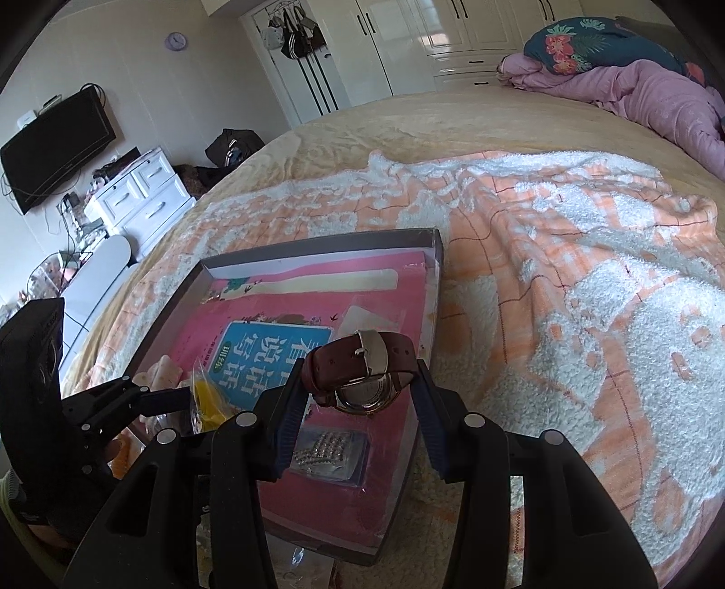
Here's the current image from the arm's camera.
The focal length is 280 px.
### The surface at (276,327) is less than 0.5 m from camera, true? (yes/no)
yes

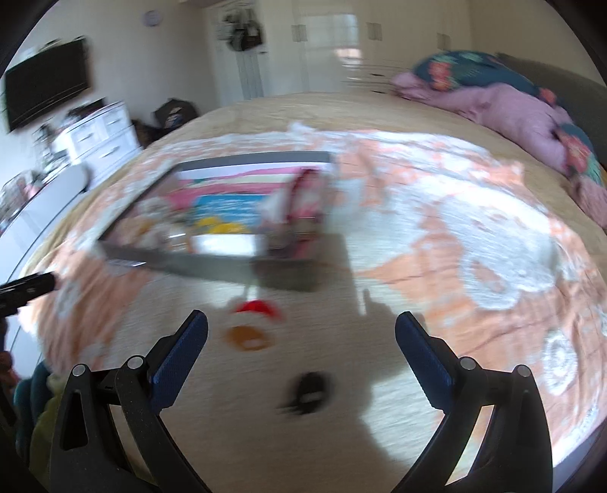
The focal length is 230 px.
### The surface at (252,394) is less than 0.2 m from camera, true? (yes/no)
yes

